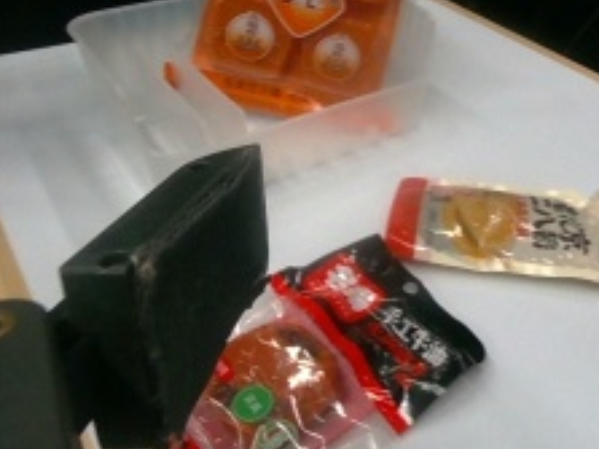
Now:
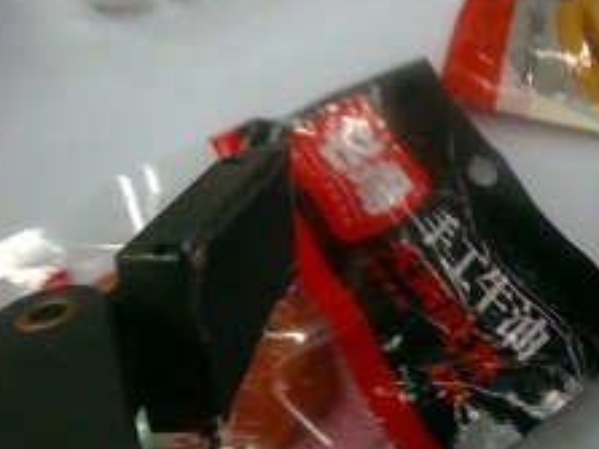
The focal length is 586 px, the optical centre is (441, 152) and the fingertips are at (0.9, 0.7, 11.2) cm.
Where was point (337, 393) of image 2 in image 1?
[348, 391]
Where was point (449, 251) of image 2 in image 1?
[397, 324]
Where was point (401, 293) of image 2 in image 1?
[376, 343]
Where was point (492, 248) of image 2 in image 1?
[418, 321]
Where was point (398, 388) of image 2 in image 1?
[380, 386]
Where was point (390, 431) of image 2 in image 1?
[377, 405]
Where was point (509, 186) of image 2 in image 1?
[424, 294]
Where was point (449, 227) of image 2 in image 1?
[396, 313]
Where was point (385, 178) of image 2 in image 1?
[360, 293]
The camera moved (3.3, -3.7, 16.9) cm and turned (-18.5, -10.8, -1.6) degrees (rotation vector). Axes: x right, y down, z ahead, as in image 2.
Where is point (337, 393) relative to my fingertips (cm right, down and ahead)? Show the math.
In image 1: (348, 391)
Lens distortion: small
With the camera's turn undone = (348, 391) rotated by (18.5, 10.8, 1.6) degrees = (459, 187)
Shift in y = 187 − 393 = -206 px
Pixels from centre = 187 − 152 = 35 px
Depth = (focal length × move down − pixels from centre × move ahead) / shift = (586 × (-3.7) − 35 × 16.9) / (-206) = (-2168.2 − 591.5) / (-206) = -2759.7 / (-206) = 13.4 cm
Right of the camera = (x − centre x) × depth / focal length = (337 − 441) × 13.4 / 586 = -2.4 cm
Down from the camera = (y − centre y) × depth / focal length = (393 − 152) × 13.4 / 586 = 5.5 cm
Offset = (right, down, depth) − fingertips = (-2.4, 5.5, 13.4) − (0.9, 0.7, 11.2) = (-3.3, 4.8, 2.2) cm
Between the fingers? no
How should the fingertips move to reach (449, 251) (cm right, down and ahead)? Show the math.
In image 1: (397, 324)
Lens distortion: small
With the camera's turn undone = (397, 324) rotated by (18.5, 10.8, 1.6) degrees = (506, 130)
Shift in y = 130 − 251 = -121 px
Pixels from centre = 130 − 152 = -22 px
Depth = (focal length × move down − pixels from centre × move ahead) / shift = (586 × (-3.7) − (-22) × 16.9) / (-121) = (-2168.2 − (-371.8)) / (-121) = -1796.4 / (-121) = 14.8 cm
Right of the camera = (x − centre x) × depth / focal length = (449 − 441) × 14.8 / 586 = 0.2 cm
Down from the camera = (y − centre y) × depth / focal length = (251 − 152) × 14.8 / 586 = 2.5 cm
Offset = (right, down, depth) − fingertips = (0.2, 2.5, 14.8) − (0.9, 0.7, 11.2) = (-0.7, 1.8, 3.6) cm
Between the fingers? no
